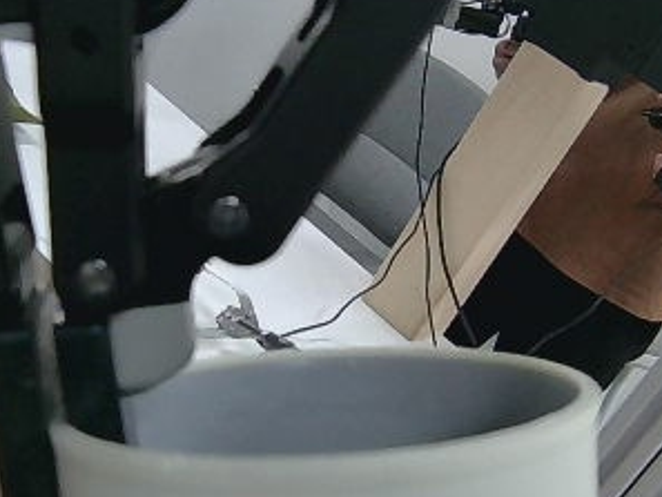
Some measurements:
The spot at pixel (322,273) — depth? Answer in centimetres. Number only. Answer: 138.7
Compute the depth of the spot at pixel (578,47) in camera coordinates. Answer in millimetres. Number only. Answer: 1212
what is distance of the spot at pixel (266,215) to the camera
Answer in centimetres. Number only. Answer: 16.2
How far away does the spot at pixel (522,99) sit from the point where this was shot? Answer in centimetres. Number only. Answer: 125.8
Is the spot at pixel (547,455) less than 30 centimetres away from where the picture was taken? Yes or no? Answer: yes
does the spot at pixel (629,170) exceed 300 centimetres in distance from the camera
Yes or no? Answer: no
